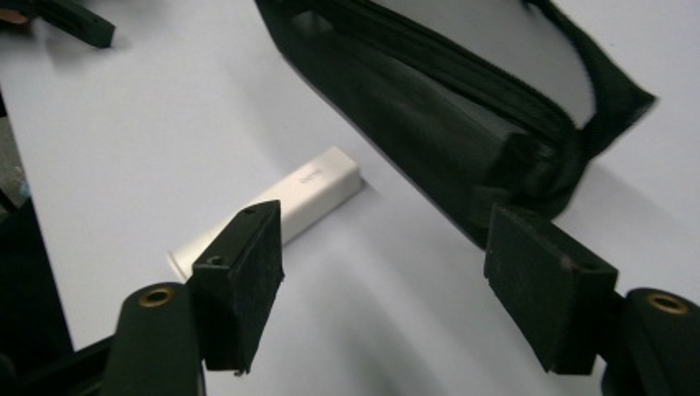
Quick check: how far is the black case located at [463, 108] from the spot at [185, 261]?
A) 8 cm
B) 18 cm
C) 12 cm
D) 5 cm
C)
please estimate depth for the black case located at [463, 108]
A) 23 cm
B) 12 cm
B)
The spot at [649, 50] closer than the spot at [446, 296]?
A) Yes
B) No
B)
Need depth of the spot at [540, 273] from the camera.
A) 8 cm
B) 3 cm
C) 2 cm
A)
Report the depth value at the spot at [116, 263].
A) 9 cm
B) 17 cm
B)
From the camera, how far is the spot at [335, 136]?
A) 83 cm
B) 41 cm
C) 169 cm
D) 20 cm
D)
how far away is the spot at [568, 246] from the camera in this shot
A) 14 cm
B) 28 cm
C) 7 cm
C)
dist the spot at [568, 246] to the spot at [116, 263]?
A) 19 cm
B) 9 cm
A)
